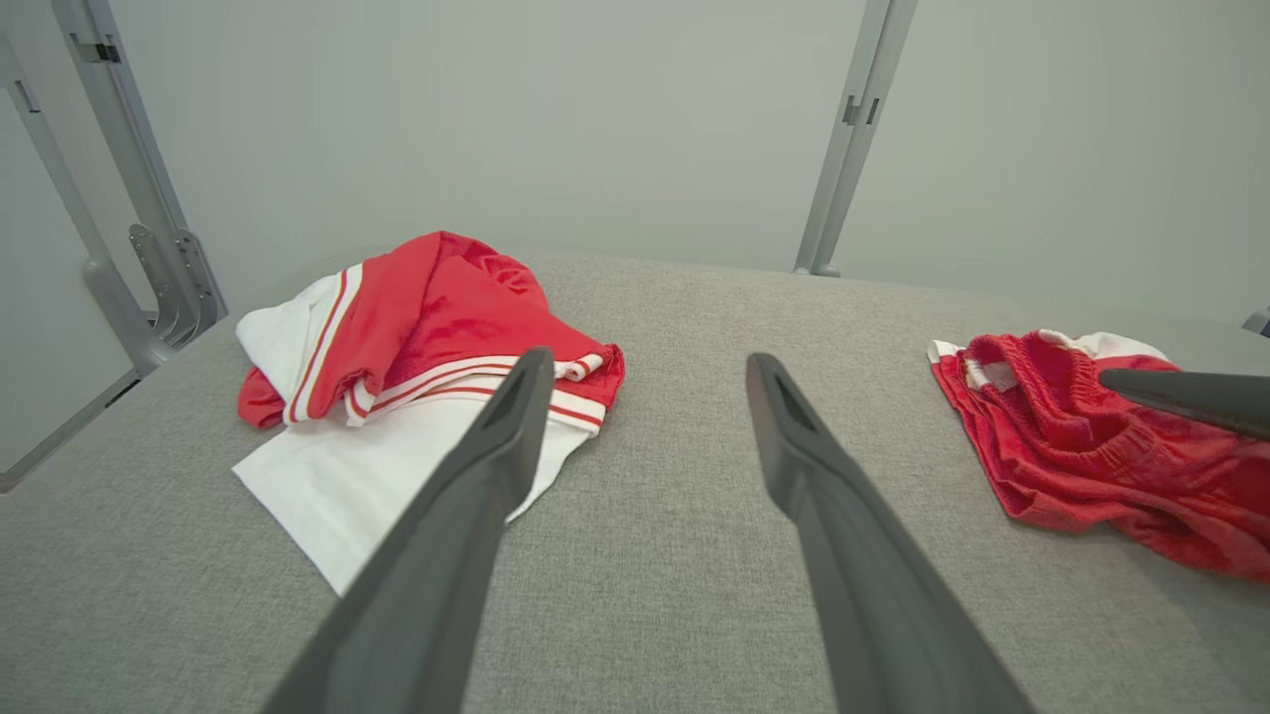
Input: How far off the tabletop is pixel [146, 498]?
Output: Around 0.0 in
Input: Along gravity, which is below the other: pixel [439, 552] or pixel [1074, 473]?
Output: Pixel [1074, 473]
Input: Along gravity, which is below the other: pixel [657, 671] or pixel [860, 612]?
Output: Pixel [657, 671]
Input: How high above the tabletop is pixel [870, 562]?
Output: Around 5.5 in
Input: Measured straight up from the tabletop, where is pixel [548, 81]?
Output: Around 3.2 in
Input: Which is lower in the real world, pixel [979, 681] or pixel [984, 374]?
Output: Pixel [984, 374]
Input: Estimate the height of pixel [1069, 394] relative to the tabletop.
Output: Around 1.2 in
